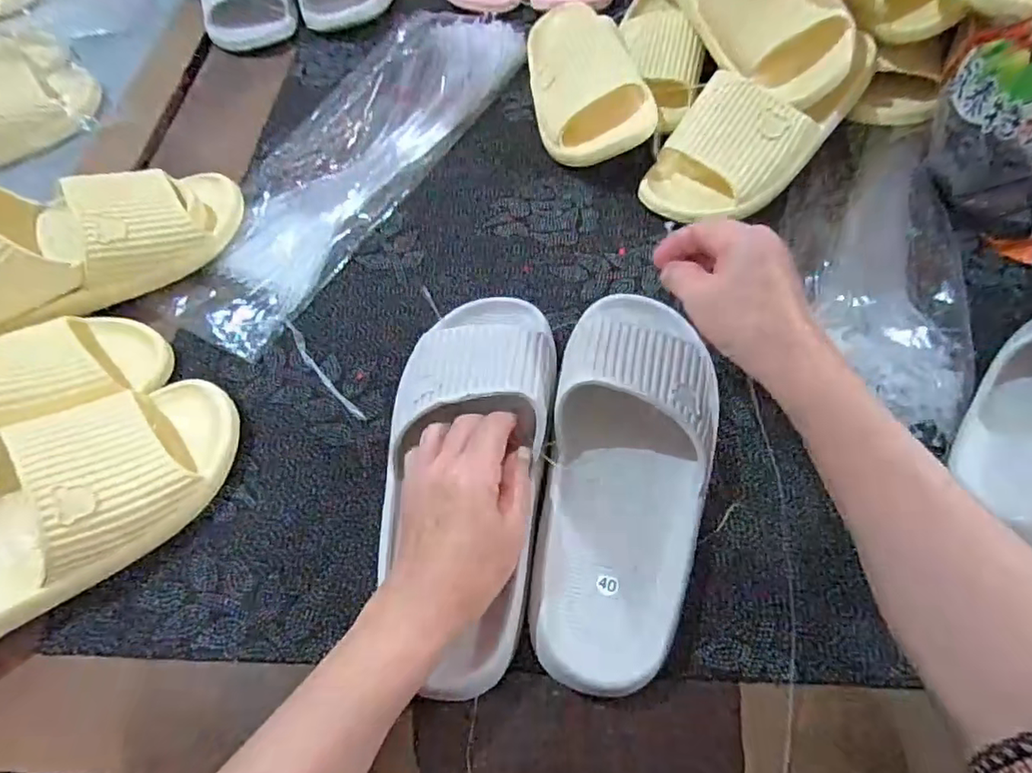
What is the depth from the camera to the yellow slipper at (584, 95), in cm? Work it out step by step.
Opposite edges: (551, 10), (613, 158)
Actual size across the view ≈ 16.1 cm
Apparent size = √((613 - 551)² + (158 - 10)²) = 160 px
Focal length ≈ 580 px
Distance from the camera = focal length · actual size / apparent size = 580 · 16.1 / 160 = 58.4 cm
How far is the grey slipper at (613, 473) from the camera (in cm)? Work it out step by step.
Opposite edges: (650, 300), (600, 697)
Actual size across the view ≈ 25.6 cm
Apparent size = √((650 - 600)² + (697 - 300)²) = 400 px
Distance from the camera = focal length · actual size / apparent size = 580 · 25.6 / 400 = 37.1 cm
